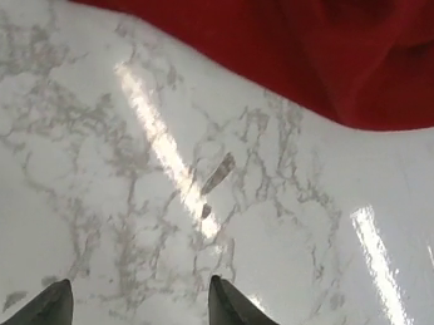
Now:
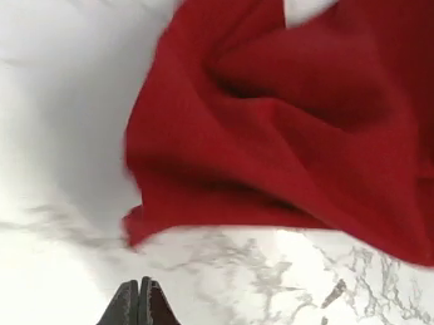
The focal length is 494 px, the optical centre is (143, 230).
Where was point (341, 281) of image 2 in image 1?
[229, 156]
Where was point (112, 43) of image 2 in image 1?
out of view
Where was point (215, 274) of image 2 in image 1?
[55, 150]
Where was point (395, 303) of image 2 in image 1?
[292, 182]
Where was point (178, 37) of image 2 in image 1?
out of view
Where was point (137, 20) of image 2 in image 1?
out of view
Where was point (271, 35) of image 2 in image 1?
out of view
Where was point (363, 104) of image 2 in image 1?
out of view
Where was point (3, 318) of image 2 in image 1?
out of view
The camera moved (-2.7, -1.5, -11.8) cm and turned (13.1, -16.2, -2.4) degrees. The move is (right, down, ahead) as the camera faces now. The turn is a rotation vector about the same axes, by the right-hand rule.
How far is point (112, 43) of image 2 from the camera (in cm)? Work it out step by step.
In image 1: out of view, so can't triangulate
Estimated depth ≈ 33.3 cm
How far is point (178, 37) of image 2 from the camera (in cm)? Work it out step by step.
In image 1: out of view, so can't triangulate
Estimated depth ≈ 31.6 cm
